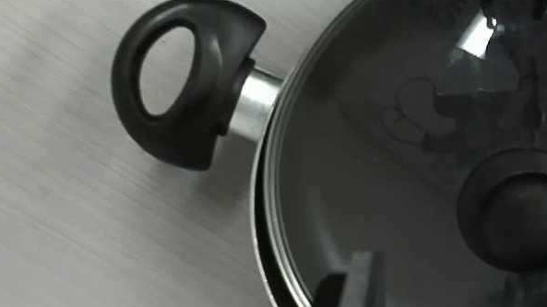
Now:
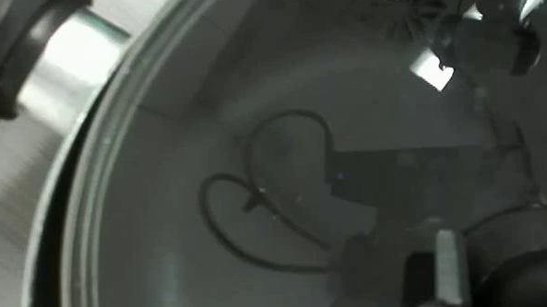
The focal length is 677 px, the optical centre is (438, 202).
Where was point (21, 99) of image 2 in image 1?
[231, 125]
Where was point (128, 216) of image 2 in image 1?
[295, 180]
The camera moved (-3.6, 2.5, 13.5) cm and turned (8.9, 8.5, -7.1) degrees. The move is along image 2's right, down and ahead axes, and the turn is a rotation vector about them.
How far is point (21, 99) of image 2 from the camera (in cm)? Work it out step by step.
In image 1: (231, 125)
Lens distortion: small
Corrected for the turn = (231, 125) rotated by (-8.9, -8.5, 7.1) degrees = (123, 196)
Disparity in x = 123 − 21 = 102 px
Pixels from centre = 123 − 438 = -315 px
Depth = (focal length × move right − pixels from centre × move ahead) ÷ disparity = (677 × (-3.6) − (-315) × 13.5) ÷ 102 = (-2437.2 − (-4252.5)) ÷ 102 = 1815.3 ÷ 102 = 17.8 cm
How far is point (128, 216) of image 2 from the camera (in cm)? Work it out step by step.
In image 1: (295, 180)
Lens distortion: small
Corrected for the turn = (295, 180) rotated by (-8.9, -8.5, 7.1) degrees = (182, 262)
Disparity in x = 182 − 128 = 54 px
Pixels from centre = 182 − 438 = -256 px
Depth = (focal length × move right − pixels from centre × move ahead) ÷ disparity = (677 × (-3.6) − (-256) × 13.5) ÷ 54 = (-2437.2 − (-3456)) ÷ 54 = 1018.8 ÷ 54 = 18.9 cm
